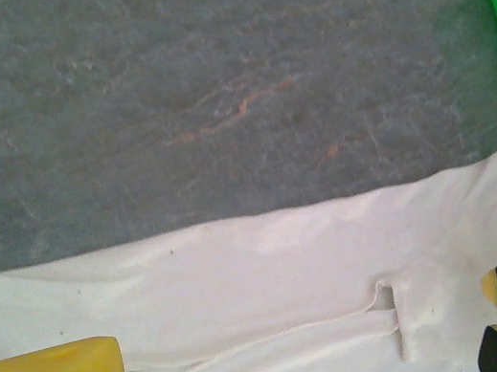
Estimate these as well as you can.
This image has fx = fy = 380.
Prompt: Along the tool's pointing axis, how far past the tip is the cloth near 255,324? Reply in plain English.
Response: Roughly 8 in ahead of the tips.

